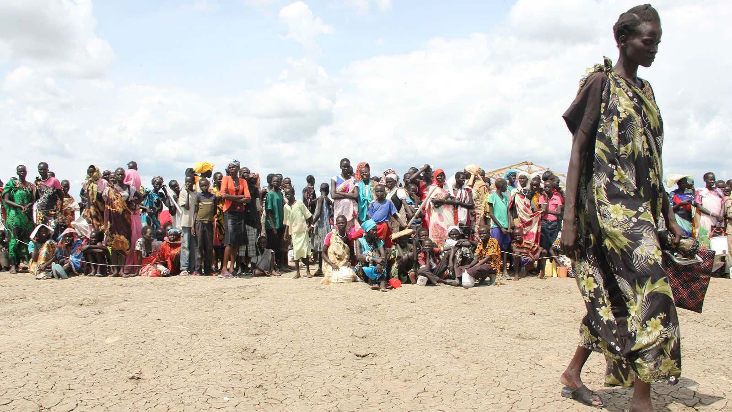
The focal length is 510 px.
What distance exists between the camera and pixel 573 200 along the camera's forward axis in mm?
2889

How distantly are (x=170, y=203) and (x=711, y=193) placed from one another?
1086 cm

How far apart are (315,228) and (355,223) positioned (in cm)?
90

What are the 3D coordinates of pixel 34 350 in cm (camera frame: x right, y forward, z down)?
(-278, 429, 121)

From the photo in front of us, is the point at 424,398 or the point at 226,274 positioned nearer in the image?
the point at 424,398

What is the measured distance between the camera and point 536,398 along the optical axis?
3.17m

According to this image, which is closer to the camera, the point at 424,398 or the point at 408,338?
the point at 424,398

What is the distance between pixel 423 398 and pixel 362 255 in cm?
486

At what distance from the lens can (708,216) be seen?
984cm

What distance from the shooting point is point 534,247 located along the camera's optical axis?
9.08 metres

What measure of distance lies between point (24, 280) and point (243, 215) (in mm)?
3772

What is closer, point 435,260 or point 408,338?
point 408,338

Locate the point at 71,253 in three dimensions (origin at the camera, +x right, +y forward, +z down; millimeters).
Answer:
(-5347, 9289, 868)

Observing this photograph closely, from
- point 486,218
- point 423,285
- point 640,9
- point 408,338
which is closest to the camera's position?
point 640,9

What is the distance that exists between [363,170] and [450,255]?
2212mm

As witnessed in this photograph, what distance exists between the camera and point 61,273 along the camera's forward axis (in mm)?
8836

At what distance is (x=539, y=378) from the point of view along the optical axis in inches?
139

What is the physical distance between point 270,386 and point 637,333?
91.9 inches

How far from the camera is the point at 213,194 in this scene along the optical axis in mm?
9117

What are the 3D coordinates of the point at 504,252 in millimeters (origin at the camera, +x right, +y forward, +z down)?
(2420, 8914, 809)

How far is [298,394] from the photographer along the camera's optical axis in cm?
340

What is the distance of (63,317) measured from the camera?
18.0 ft

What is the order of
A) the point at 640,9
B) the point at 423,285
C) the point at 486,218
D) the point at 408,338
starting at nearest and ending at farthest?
the point at 640,9
the point at 408,338
the point at 423,285
the point at 486,218
